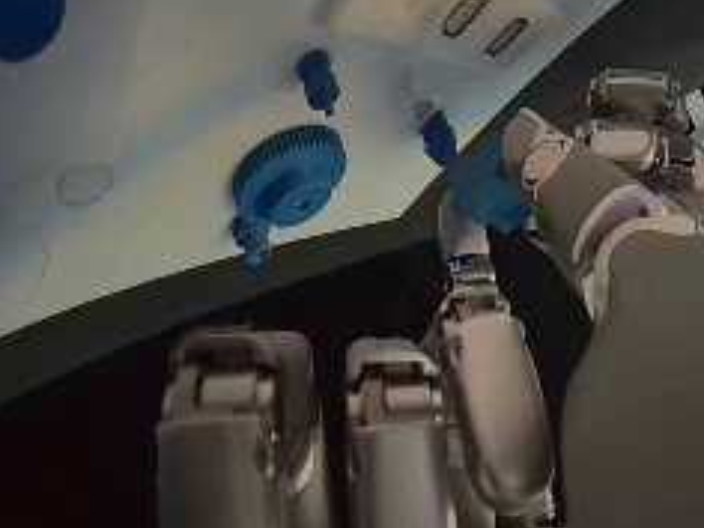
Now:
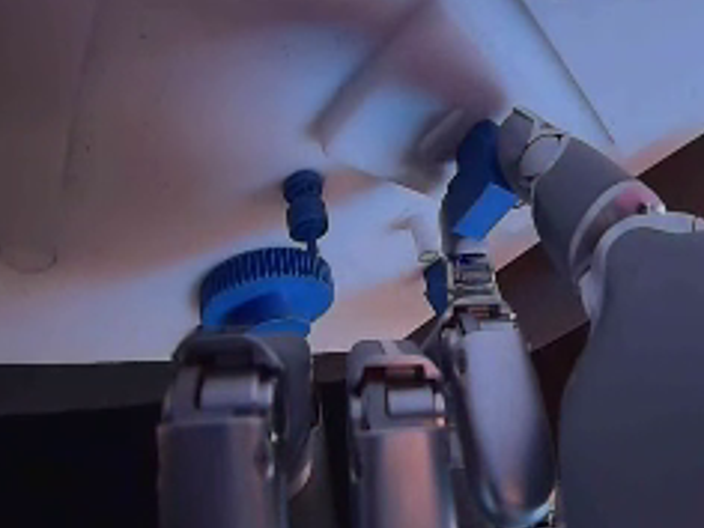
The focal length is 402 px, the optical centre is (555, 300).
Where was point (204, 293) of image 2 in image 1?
[237, 182]
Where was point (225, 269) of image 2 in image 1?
[254, 156]
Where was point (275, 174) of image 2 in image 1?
[292, 58]
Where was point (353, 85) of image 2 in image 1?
out of view
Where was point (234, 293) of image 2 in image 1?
[264, 174]
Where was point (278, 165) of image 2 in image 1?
[294, 49]
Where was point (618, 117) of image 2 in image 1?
out of view
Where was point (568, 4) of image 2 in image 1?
out of view
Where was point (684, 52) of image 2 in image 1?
out of view
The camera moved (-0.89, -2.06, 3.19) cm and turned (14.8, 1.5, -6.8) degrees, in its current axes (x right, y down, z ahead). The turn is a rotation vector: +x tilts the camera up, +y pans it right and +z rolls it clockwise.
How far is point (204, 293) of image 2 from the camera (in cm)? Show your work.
In image 1: (237, 182)
Lens distortion: too large to triangulate
Estimated depth ≈ 12.8 cm
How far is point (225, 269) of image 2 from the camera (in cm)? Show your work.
In image 1: (254, 156)
Lens distortion: too large to triangulate
Estimated depth ≈ 12.5 cm
